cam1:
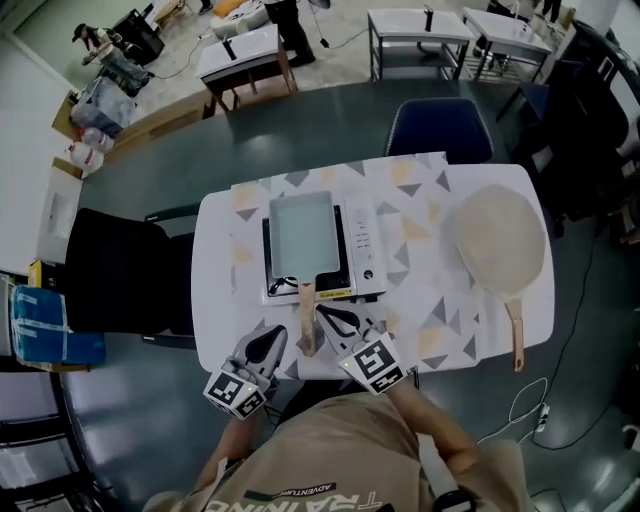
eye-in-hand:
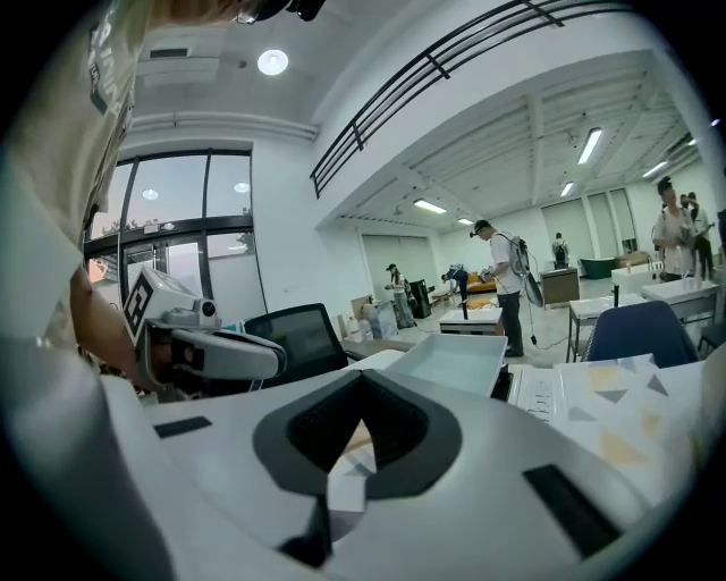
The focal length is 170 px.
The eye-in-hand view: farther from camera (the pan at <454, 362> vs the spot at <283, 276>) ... the spot at <283, 276>
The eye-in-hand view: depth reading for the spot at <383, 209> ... 3.70 meters
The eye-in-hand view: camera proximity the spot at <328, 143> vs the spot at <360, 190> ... the spot at <360, 190>
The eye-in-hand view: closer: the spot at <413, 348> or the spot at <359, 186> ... the spot at <413, 348>
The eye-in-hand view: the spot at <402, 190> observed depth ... 2.92 meters
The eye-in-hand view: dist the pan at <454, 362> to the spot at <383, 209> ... 3.92 meters
